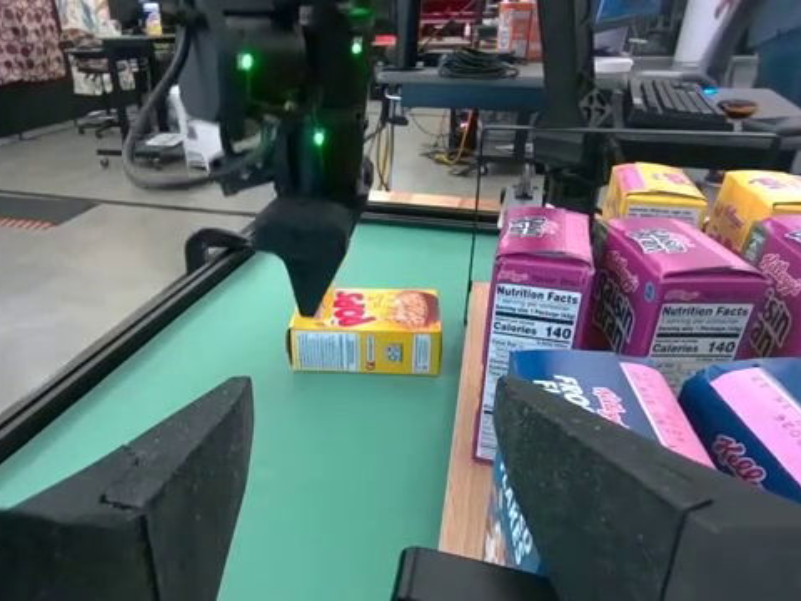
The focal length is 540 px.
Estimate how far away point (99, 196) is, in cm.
307.3
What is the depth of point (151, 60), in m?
3.294
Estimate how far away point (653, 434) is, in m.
0.136
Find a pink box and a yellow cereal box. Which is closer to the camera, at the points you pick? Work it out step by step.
Pink box: pixel (543, 267), depth ≈ 23.3 cm
Yellow cereal box: pixel (761, 194), depth ≈ 29.5 cm
Comparison: 23.3 < 29.5
Closer to the camera: pink box
